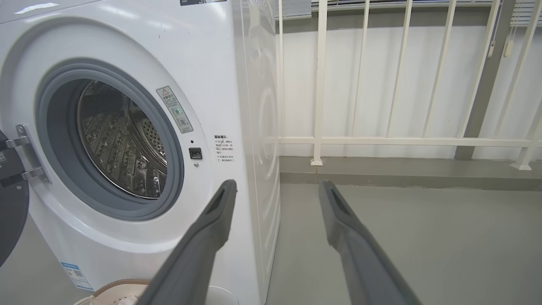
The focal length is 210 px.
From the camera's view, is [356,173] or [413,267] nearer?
[413,267]

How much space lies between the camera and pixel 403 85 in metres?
1.14

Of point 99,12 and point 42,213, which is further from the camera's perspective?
point 42,213

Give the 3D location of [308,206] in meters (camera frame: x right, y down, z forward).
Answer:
(0.186, 0.175, 1.007)

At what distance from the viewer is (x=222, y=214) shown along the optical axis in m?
0.08

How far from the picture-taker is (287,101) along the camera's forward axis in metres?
1.26

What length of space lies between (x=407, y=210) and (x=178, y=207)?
96.7 centimetres

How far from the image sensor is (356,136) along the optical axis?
49.46 inches

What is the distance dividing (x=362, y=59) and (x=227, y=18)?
1076 mm

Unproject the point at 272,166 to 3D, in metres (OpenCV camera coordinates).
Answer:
(0.010, -0.012, 0.636)

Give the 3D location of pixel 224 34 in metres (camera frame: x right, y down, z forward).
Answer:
(-0.060, -0.182, 0.276)

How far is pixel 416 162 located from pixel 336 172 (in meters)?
0.52

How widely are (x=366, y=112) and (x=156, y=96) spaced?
3.875ft

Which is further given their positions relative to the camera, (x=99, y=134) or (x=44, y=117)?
(x=99, y=134)

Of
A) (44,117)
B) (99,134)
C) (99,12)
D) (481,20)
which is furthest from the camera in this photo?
(481,20)

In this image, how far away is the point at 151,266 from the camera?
496 millimetres

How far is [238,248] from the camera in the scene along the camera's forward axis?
0.43m

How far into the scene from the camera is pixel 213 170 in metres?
0.36

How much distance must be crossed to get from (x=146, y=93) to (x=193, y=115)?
0.288ft

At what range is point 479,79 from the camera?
3.447ft

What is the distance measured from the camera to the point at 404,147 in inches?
50.98

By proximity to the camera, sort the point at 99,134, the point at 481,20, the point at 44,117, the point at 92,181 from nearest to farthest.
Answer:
the point at 44,117 < the point at 92,181 < the point at 99,134 < the point at 481,20

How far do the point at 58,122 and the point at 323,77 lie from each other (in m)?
1.06
